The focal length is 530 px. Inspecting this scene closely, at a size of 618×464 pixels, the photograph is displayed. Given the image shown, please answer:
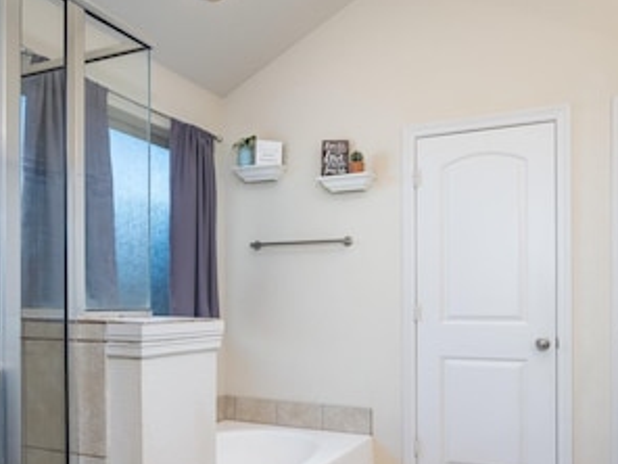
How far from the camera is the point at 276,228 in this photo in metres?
3.18

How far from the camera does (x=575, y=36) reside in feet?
8.44

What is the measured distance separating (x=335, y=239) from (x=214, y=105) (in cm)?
111

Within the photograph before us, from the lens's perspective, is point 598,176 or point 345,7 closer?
point 598,176

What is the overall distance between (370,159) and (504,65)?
32.3 inches

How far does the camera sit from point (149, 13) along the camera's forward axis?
2.61 metres

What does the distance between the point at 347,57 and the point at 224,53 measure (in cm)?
67

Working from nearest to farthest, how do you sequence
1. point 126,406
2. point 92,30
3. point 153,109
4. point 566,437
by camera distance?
point 126,406 → point 92,30 → point 566,437 → point 153,109

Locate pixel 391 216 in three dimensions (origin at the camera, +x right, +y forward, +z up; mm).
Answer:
(460, 2879, 68)

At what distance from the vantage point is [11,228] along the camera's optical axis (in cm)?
139

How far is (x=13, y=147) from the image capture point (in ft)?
4.70

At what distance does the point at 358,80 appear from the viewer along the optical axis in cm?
308

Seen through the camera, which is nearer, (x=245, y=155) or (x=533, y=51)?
(x=533, y=51)

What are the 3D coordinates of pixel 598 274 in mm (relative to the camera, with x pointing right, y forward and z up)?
(1374, 2380, -207)

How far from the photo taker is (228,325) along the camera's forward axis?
3270 mm

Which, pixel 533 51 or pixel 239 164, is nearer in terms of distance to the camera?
pixel 533 51

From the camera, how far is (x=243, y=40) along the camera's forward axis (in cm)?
305

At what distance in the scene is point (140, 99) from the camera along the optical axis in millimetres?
1892

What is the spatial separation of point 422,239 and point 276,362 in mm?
1128

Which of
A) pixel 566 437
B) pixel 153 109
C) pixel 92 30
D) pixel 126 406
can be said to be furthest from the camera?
pixel 153 109

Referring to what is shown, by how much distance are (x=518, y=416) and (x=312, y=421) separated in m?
1.14

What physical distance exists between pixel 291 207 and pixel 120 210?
152 cm

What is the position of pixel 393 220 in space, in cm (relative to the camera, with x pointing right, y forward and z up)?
(47, 287, 5)
